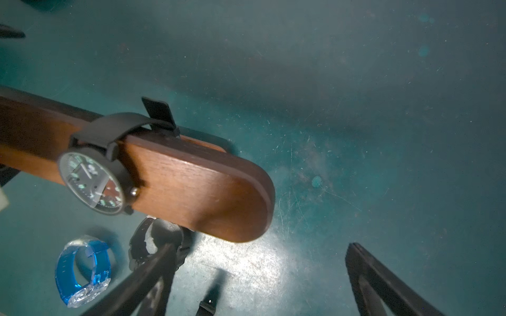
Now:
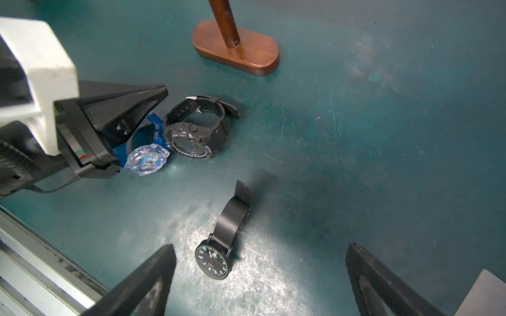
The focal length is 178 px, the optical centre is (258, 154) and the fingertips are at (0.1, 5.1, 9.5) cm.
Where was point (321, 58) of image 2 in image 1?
[270, 161]
